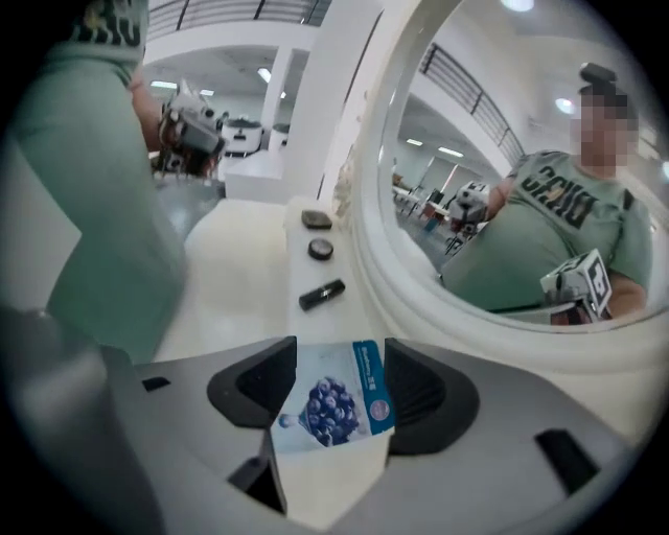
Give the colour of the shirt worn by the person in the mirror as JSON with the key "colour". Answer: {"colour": "green"}
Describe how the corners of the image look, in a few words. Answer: Dark, with black vignetting
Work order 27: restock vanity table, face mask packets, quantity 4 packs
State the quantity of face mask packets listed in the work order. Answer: 4 packs
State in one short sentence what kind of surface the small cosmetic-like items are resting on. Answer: They are resting on a smooth white tabletop.
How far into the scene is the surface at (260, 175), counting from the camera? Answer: That's 872 mm.
